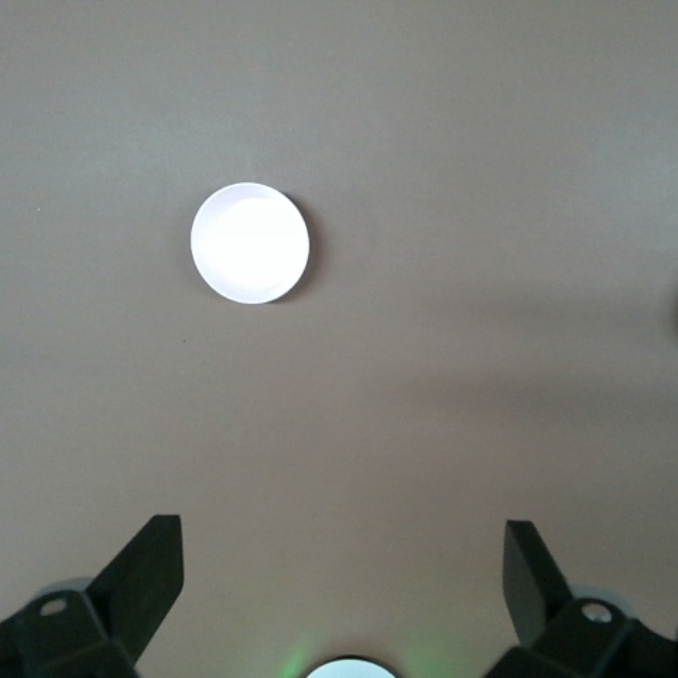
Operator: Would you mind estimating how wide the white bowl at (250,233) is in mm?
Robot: 121
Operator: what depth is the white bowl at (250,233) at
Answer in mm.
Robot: 590
